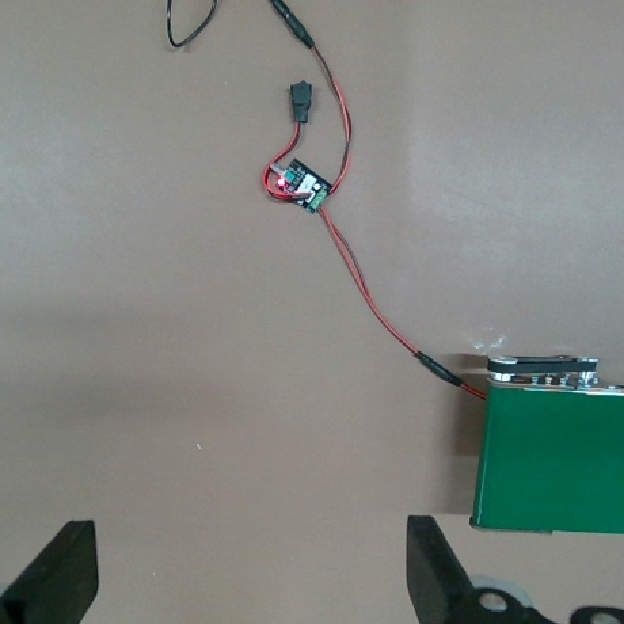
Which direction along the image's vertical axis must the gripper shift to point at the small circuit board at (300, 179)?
up
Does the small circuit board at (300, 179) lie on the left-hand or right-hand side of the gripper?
right
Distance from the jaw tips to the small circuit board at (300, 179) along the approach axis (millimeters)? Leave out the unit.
392
